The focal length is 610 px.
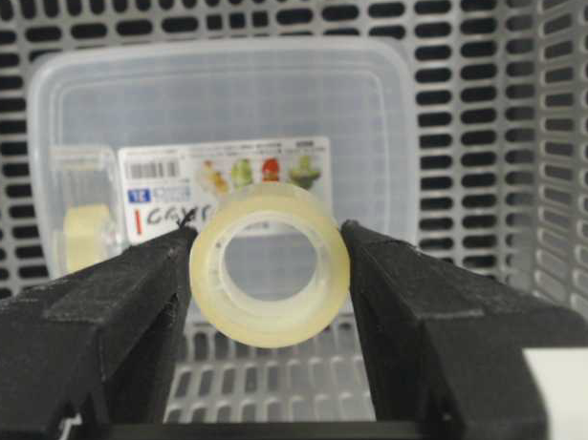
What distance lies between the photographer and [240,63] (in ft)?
1.042

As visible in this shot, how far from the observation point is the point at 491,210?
41.8 centimetres

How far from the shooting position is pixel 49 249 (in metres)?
0.329

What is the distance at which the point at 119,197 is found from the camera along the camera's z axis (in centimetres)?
32.6

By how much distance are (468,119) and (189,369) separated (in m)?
0.253

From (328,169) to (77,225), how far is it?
0.437 ft

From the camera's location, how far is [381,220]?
0.338 m

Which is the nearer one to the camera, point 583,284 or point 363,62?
point 363,62

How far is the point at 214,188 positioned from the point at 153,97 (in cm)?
5.8

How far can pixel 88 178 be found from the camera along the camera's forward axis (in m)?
0.302

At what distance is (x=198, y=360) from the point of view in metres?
0.417

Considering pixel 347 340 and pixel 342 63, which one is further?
pixel 347 340

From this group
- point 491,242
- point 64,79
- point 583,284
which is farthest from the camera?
point 491,242

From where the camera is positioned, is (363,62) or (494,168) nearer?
(363,62)

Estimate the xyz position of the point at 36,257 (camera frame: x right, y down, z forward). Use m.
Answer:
(-0.177, 0.026, 0.415)

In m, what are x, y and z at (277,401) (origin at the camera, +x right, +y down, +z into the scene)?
(-0.010, 0.113, 0.379)

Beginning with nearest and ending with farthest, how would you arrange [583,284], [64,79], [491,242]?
[64,79], [583,284], [491,242]

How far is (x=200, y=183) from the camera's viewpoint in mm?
330

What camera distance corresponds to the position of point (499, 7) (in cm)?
38.9

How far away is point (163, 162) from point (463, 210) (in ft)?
0.684

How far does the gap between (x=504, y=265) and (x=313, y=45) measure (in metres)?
0.214

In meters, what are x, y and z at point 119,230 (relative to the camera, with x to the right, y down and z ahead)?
(-0.094, 0.006, 0.326)

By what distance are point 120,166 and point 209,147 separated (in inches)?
1.93
